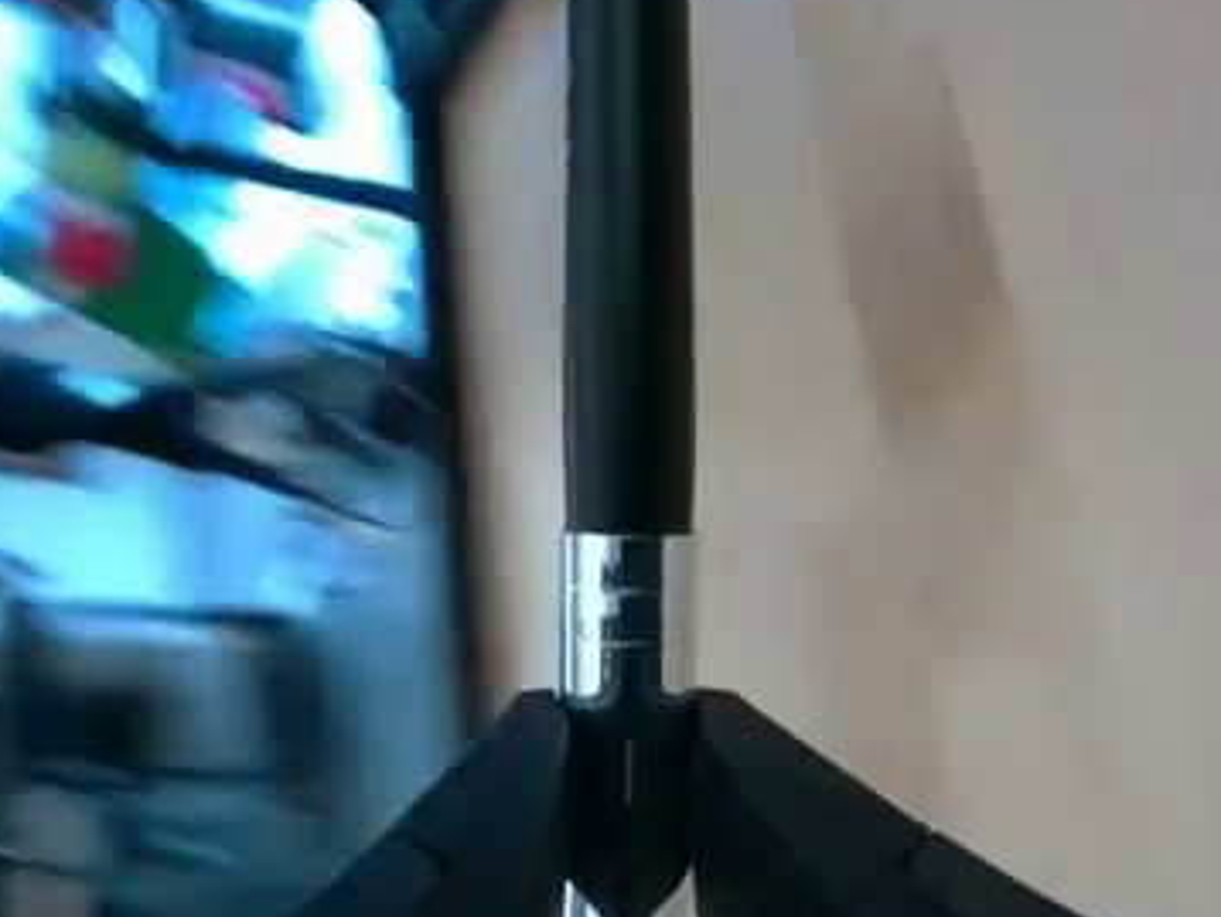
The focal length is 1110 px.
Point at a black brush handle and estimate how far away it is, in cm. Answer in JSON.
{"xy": [632, 240], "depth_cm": 9.7}
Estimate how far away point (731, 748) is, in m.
0.088
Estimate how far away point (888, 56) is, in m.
0.309
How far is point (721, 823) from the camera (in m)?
0.086
